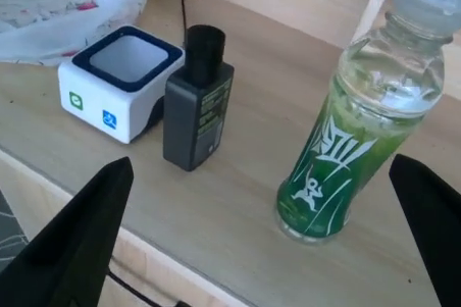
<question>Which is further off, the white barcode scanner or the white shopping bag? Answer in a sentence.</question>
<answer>Of the white barcode scanner and the white shopping bag, the more remote from the camera is the white shopping bag.</answer>
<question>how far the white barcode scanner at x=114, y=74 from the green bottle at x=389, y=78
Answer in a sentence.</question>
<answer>The estimated distance from the green bottle at x=389, y=78 to the white barcode scanner at x=114, y=74 is 26.9 centimetres.</answer>
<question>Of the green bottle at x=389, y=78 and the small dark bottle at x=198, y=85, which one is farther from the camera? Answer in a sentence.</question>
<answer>For the small dark bottle at x=198, y=85 versus the green bottle at x=389, y=78, the deeper object is the small dark bottle.</answer>
